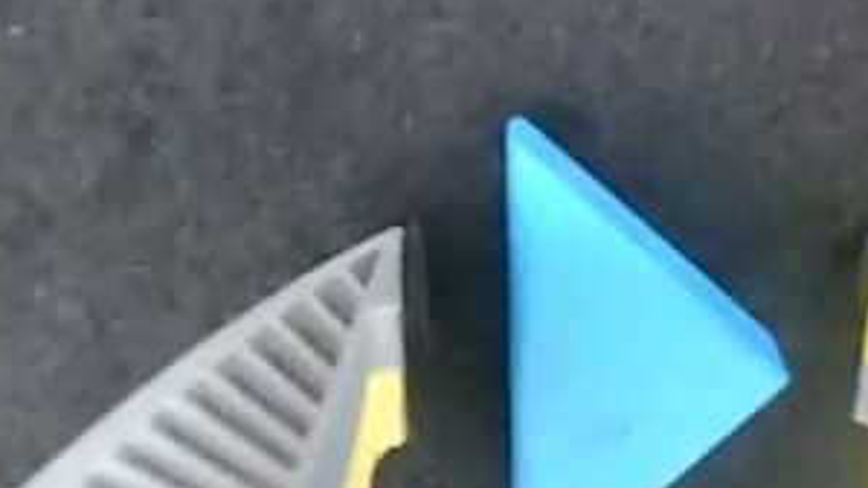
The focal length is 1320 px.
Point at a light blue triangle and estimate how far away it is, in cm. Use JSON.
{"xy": [611, 361], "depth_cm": 11.1}
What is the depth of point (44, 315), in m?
0.113
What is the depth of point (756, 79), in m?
0.108
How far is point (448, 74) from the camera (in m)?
0.107
